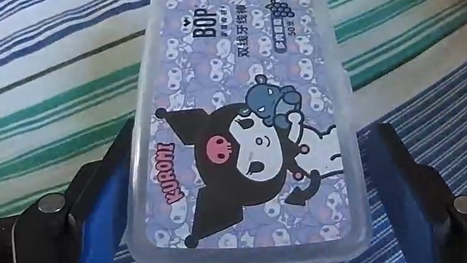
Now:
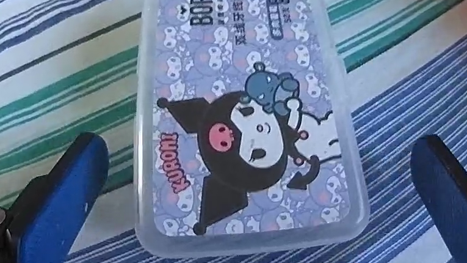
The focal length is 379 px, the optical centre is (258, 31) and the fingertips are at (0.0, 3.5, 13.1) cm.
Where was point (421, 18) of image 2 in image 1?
[432, 35]
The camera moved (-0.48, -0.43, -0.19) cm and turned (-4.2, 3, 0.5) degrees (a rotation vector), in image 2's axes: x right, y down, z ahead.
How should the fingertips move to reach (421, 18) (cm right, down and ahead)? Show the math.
Match in image 1: (432, 35)
Lens distortion: too large to triangulate
Estimated depth ~ 15.8 cm
Right of the camera ~ 7.3 cm
Down from the camera ~ -0.6 cm
Offset = (right, down, depth) - fingertips = (7.3, -0.6, 15.8) - (0.0, 3.5, 13.1) = (7.3, -4.1, 2.7) cm
Is that point where the fingertips would close? no
